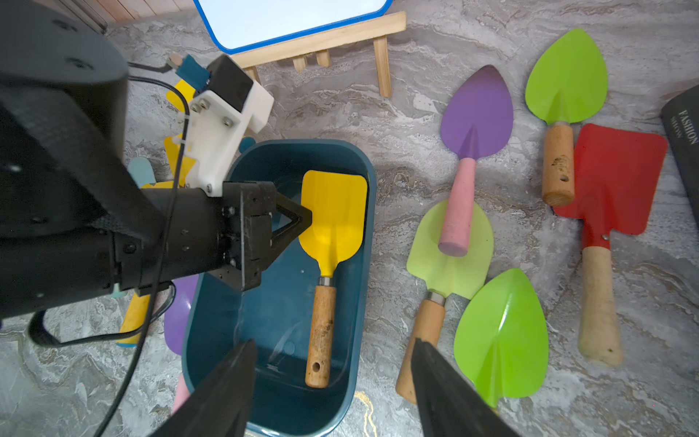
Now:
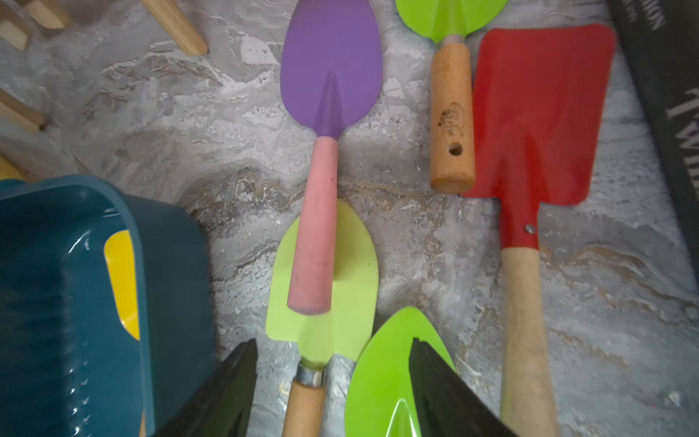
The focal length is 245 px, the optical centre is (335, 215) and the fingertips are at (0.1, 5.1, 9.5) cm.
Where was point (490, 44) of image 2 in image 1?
[585, 131]
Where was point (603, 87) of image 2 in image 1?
[658, 171]
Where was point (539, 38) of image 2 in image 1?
[618, 134]
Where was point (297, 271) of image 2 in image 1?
[452, 224]
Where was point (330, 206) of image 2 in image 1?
[471, 196]
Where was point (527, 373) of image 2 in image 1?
[600, 311]
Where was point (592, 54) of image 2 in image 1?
[652, 150]
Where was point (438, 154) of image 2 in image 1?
[551, 180]
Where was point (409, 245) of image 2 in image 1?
[514, 237]
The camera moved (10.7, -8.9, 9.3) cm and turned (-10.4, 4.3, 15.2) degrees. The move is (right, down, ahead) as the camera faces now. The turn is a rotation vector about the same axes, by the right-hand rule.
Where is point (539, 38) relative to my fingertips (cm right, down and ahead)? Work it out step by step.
Match in image 1: (618, 134)
Lens distortion: small, but non-square pixels can throw off triangulation
Depth ≈ 13.9 cm
Right of the camera ≈ 11.7 cm
Down from the camera ≈ -9.4 cm
Offset = (right, down, depth) − fingertips = (11.7, -9.4, 13.9) − (0.1, 5.1, 9.5) = (11.6, -14.5, 4.4) cm
Between the fingers? no
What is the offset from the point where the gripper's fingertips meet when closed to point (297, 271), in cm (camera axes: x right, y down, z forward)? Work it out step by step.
Match in image 1: (452, 224)
Lens distortion: small
With the camera's turn undone = (452, 224) rotated by (10.4, -4.3, -15.2) degrees = (425, 152)
Parallax in x = 425 − 297 = 128 px
Pixels from centre = 425 − 335 = 90 px
Depth = (focal length × move right − pixels from centre × move ahead) / parallax = (245 × 10.7 − 90 × 9.3) / 128 = (2621.5 − 837) / 128 = 1784.5 / 128 = 13.9 cm
Right of the camera ≈ -2.1 cm
Down from the camera ≈ 3.0 cm
Offset = (right, down, depth) − fingertips = (-2.1, 3.0, 13.9) − (0.1, 5.1, 9.5) = (-2.2, -2.1, 4.4) cm
Between the fingers? no
